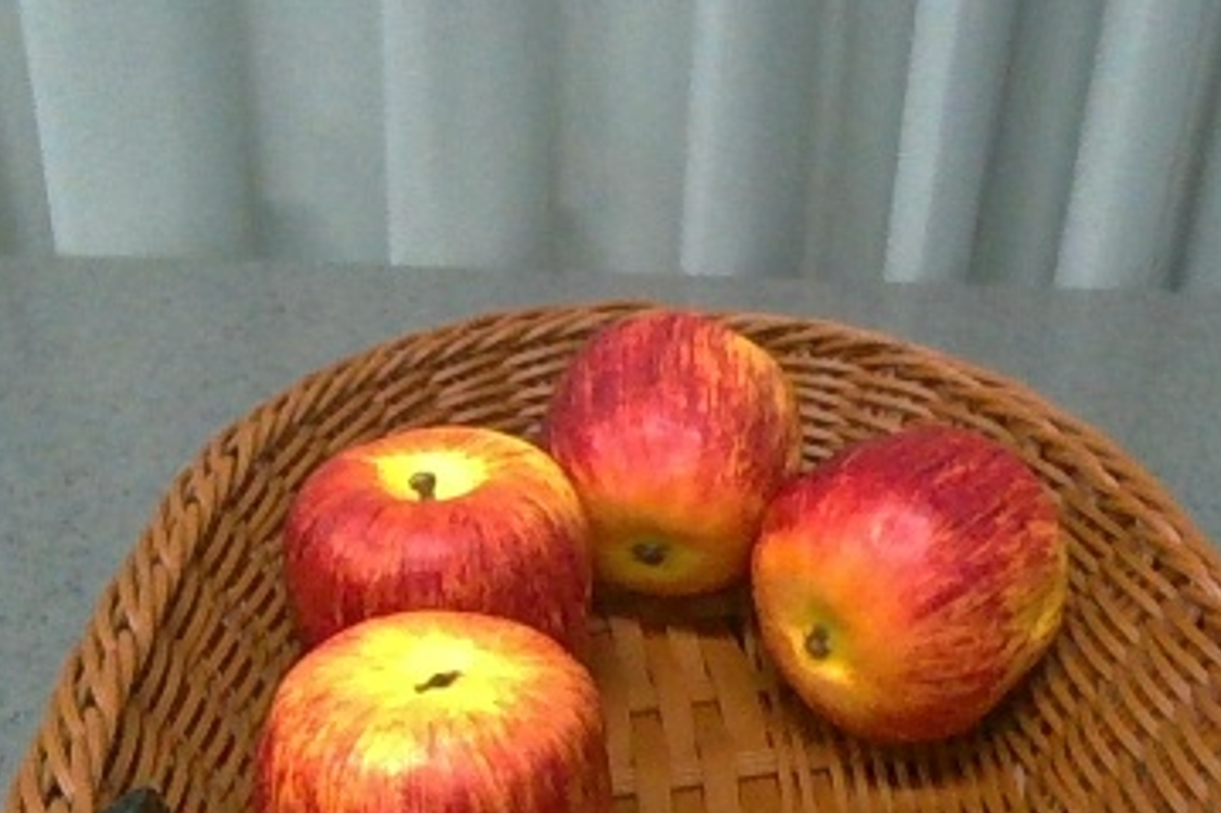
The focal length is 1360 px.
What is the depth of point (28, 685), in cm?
36.3
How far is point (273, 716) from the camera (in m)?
0.250
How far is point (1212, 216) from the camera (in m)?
0.668
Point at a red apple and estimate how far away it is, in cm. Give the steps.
Pixel: (675, 416)
Edge pixels: (603, 581), (723, 326)
Apparent size = √((723 - 603)² + (581 - 326)²) = 282 px
Physical size ≈ 7.5 cm
Distance from the camera = focal length · physical size / apparent size = 1360 · 7.5 / 282 = 36.2 cm
